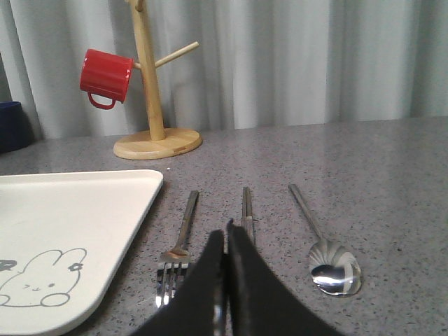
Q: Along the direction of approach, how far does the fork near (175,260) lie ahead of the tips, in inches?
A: 4.6 inches
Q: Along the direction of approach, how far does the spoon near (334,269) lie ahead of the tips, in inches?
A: 4.4 inches
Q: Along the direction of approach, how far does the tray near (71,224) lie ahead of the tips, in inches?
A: 8.3 inches
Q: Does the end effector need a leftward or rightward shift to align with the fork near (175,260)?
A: left
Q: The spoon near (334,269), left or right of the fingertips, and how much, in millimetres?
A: right 79 millimetres
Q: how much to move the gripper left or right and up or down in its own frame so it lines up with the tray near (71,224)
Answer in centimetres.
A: left 15.9 centimetres / down 11.6 centimetres
